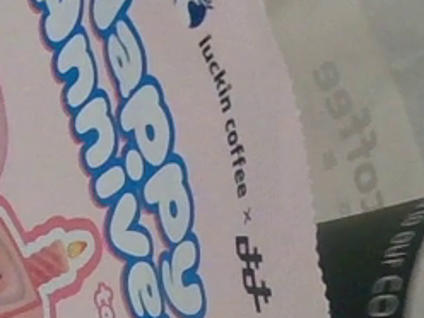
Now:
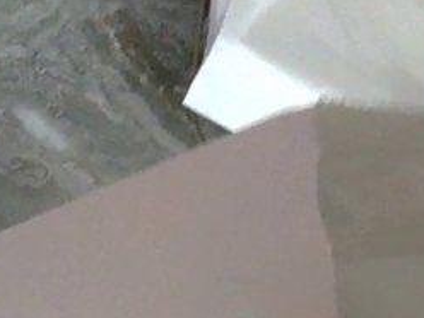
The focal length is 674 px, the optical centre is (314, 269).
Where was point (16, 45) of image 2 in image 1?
out of view
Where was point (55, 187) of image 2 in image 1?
out of view
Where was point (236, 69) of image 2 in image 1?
out of view
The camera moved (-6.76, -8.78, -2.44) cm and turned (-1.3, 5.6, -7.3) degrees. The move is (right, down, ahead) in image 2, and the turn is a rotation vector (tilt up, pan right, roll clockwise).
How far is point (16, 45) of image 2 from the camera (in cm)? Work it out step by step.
Match in image 1: out of view, so can't triangulate
Estimated depth ≈ 36.9 cm
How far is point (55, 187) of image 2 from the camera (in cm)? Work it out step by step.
Match in image 1: out of view, so can't triangulate
Estimated depth ≈ 37.2 cm
